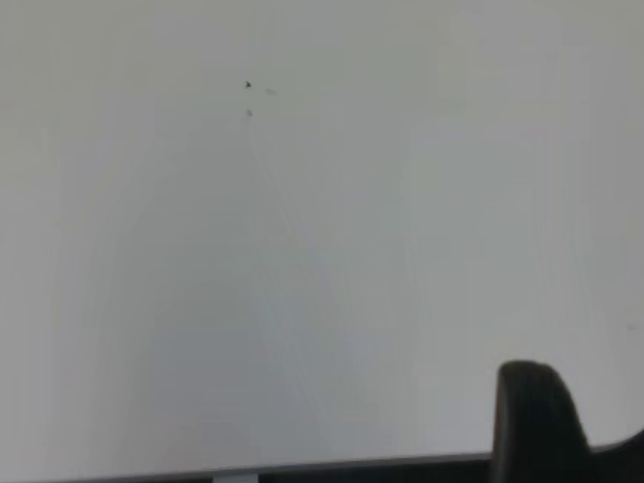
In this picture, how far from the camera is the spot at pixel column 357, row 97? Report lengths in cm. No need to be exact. 56 cm.
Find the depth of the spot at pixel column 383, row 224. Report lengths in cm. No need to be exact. 52 cm.
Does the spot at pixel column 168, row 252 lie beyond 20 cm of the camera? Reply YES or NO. YES.
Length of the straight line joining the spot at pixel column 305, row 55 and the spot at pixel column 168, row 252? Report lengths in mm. 158 mm.
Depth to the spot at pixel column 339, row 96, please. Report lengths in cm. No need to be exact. 56 cm.
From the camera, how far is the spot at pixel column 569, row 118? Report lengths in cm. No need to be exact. 55 cm.
